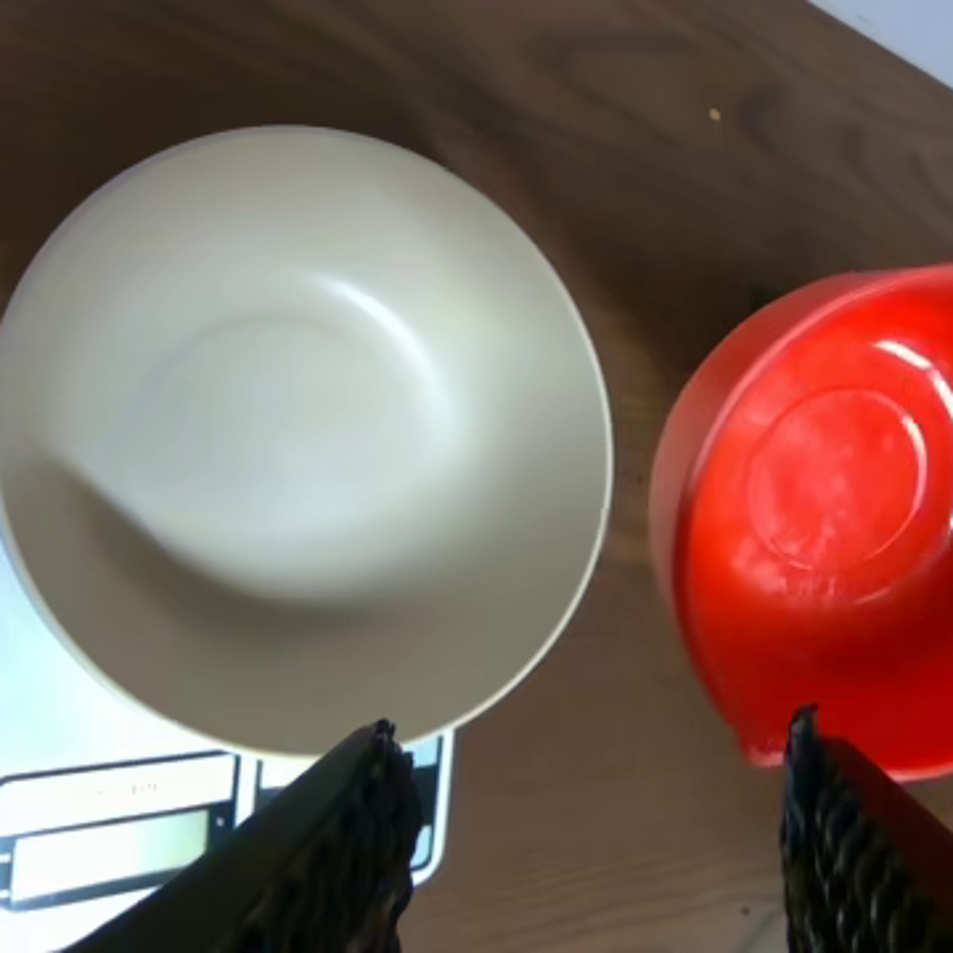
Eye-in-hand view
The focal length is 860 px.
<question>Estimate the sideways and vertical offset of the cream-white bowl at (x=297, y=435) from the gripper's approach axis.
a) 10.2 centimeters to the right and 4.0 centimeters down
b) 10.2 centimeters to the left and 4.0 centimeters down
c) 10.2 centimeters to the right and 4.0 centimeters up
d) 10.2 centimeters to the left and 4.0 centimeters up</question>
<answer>b)</answer>
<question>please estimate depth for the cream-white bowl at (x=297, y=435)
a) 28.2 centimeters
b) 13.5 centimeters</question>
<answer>a)</answer>
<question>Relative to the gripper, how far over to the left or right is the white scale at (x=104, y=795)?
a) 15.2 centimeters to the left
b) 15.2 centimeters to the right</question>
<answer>a)</answer>
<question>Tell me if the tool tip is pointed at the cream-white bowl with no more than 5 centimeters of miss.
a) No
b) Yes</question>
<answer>a)</answer>
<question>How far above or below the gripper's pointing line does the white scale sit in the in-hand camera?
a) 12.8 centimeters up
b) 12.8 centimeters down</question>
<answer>b)</answer>
